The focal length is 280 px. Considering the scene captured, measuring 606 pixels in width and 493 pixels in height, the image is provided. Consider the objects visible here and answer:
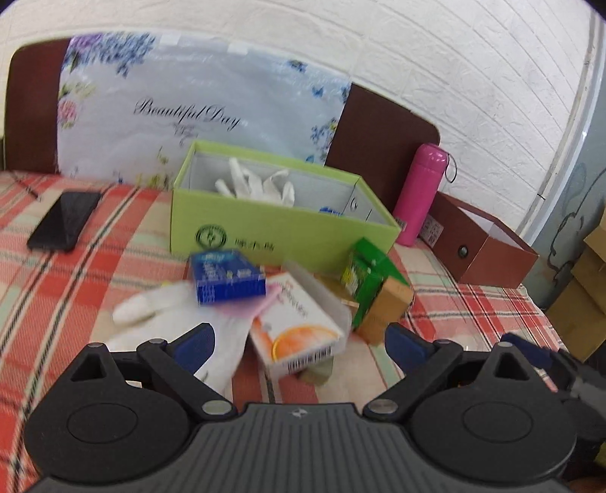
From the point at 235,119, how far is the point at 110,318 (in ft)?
1.07

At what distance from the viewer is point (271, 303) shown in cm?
24.3

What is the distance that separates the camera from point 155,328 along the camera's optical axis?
20.1 centimetres

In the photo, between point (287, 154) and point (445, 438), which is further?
point (287, 154)

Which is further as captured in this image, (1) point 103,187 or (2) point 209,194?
(1) point 103,187

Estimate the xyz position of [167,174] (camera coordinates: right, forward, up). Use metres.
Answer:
(-0.217, 0.416, 0.136)

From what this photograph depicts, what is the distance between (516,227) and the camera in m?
0.68

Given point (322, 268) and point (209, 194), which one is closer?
point (209, 194)

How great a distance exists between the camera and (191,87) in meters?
0.34

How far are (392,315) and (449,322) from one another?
17.0 cm

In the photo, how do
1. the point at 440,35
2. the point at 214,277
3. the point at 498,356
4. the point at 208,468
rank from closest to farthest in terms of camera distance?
the point at 208,468
the point at 498,356
the point at 214,277
the point at 440,35

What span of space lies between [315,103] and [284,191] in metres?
0.15

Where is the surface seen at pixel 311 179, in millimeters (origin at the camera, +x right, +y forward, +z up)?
(21, 441, 123)

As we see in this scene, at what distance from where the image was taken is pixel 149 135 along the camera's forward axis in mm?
369

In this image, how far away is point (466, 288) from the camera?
18.16 inches

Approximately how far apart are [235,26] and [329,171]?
28.6cm

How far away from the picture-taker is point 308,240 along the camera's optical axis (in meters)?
0.32

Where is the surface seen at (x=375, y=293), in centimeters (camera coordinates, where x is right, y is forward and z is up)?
(7.8, 27.8, -3.8)

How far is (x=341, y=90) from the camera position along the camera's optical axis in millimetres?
384

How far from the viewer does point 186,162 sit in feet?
1.00

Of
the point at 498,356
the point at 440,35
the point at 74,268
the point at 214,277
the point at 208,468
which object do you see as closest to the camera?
the point at 208,468

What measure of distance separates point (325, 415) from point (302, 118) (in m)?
0.43

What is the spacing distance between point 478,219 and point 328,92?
1.664 ft
